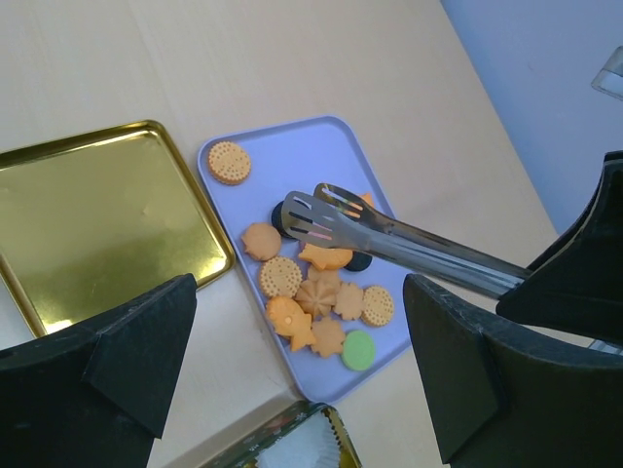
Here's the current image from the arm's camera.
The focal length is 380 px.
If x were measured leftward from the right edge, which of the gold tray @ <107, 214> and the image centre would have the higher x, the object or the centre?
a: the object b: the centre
a: the object
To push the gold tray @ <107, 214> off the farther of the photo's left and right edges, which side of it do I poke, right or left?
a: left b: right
a: left
